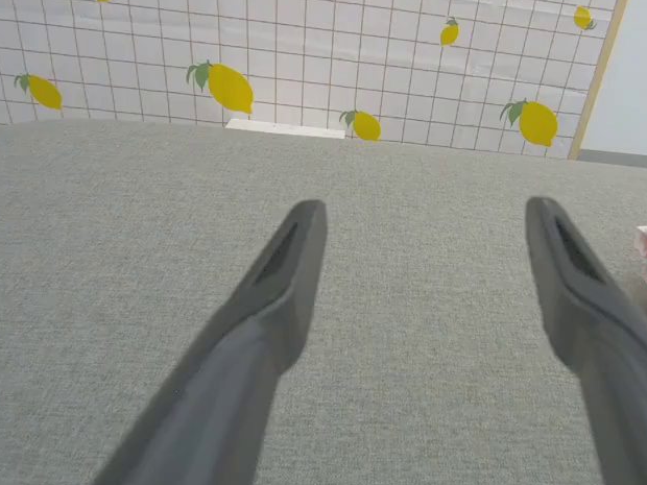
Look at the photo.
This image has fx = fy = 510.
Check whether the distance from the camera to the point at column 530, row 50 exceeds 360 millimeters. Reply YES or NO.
YES.

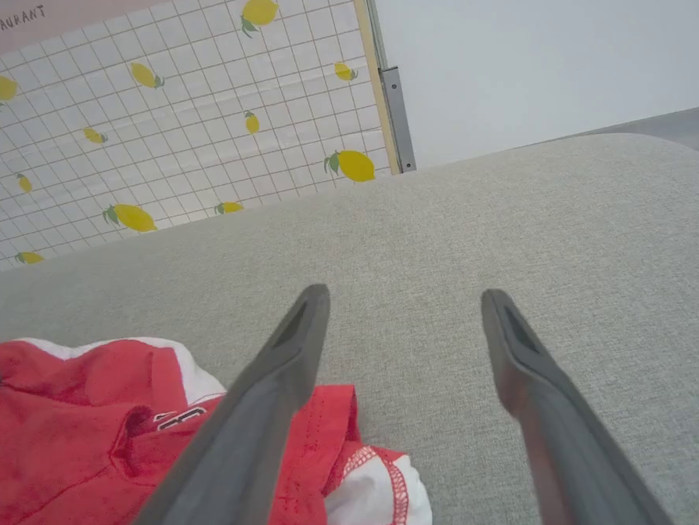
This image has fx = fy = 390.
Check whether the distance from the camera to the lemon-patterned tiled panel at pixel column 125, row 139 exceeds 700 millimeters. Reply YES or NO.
YES.

